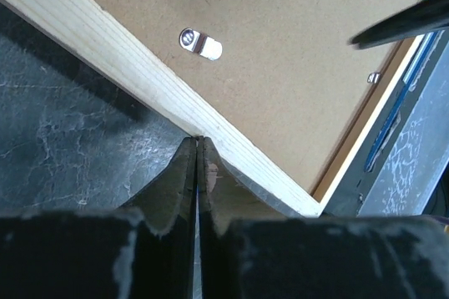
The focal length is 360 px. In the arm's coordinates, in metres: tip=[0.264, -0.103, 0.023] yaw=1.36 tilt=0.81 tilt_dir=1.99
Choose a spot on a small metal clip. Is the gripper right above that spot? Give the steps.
Small metal clip: at (196, 43)
Spot straight below the gripper: (169, 129)
Error right in the image ≈ 0.010 m
Error up in the image ≈ 0.040 m
Image right, in the arm's axes = (cos(yaw), sin(yaw)) = (cos(1.36), sin(1.36)) = (0.209, 0.978)
Image up, in the arm's axes = (-sin(yaw), cos(yaw)) = (-0.978, 0.209)
Move = error right × image right + error up × image up = 0.010 × (0.209, 0.978) + 0.040 × (-0.978, 0.209) = (-0.037, 0.018) m
Goal = tip + move = (0.264, -0.103) + (-0.037, 0.018) = (0.227, -0.085) m
Length of the move = √((-0.037)² + 0.018²) = 0.041 m
Lined up (within 0.02 m)? 0.041 ≥ 0.02, so no
